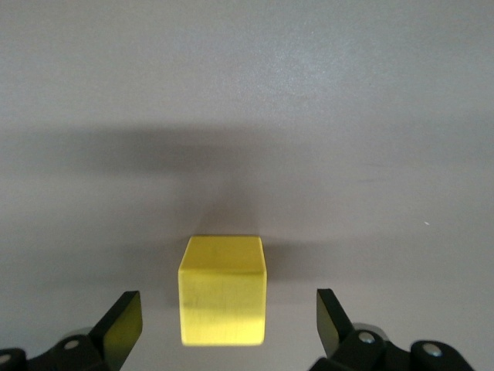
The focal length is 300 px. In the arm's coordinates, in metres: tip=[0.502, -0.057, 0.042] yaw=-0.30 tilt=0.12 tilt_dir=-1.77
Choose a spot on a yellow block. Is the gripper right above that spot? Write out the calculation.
Yellow block: pixel (221, 270)
Going straight down, the gripper lands at: (229, 295)
Gap right in the image ≈ -0.003 m
Gap up in the image ≈ 0.015 m
Image right, in the arm's axes = (cos(yaw), sin(yaw)) = (cos(-0.30), sin(-0.30)) = (0.955, -0.296)
Image up, in the arm's axes = (-sin(yaw), cos(yaw)) = (0.296, 0.955)
Move = gap right · image right + gap up · image up = -0.003 · (0.955, -0.296) + 0.015 · (0.296, 0.955) = (0.002, 0.015) m
New position = tip + move = (0.502, -0.057) + (0.002, 0.015) = (0.504, -0.042) m
Length of the move = √(0.002² + 0.015²) = 0.015 m
Lined up (within 0.02 m)? 0.015 < 0.02, so yes
